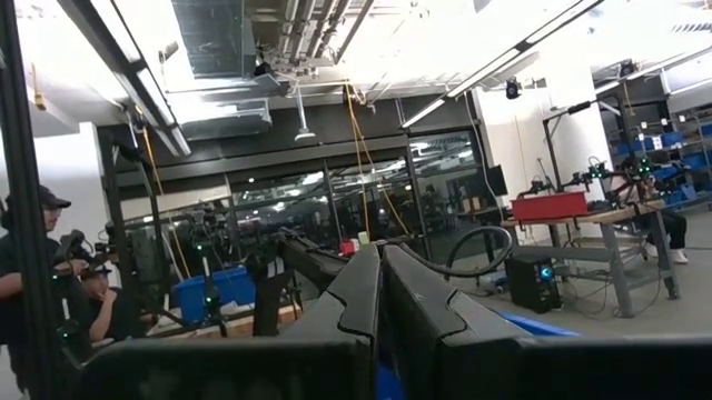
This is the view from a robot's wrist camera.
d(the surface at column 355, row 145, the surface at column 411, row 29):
1.91 m
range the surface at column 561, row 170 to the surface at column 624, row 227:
0.82 m
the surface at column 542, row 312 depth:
3.39 m
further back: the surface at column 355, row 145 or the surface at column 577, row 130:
The surface at column 355, row 145
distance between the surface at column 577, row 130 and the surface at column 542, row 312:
1.92 m
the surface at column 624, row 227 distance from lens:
3.20 m
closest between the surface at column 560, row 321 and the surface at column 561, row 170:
The surface at column 560, row 321
